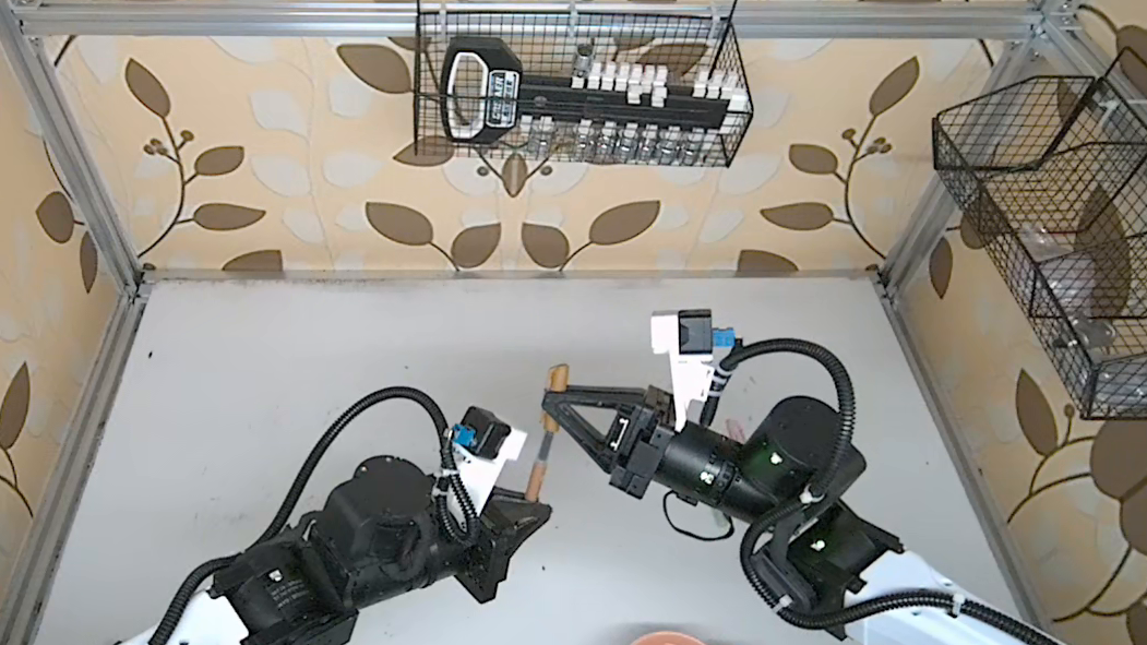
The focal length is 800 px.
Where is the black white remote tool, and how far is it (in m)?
(486, 96), 0.853 m
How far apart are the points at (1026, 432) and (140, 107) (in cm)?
119.1
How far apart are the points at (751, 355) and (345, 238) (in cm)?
74.8
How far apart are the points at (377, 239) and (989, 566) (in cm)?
89.7
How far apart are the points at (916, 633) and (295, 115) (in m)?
0.884
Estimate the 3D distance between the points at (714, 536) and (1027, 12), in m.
0.746
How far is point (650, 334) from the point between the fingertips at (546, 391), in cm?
10.1
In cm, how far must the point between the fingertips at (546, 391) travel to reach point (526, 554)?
14.5
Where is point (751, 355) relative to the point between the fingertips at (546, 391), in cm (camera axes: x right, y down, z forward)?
14.5, -3.0, -7.0
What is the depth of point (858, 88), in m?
1.019
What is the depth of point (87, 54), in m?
0.996
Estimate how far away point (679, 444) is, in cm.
62.0
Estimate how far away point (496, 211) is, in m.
1.169
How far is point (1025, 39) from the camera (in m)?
0.934
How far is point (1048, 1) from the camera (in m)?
0.905
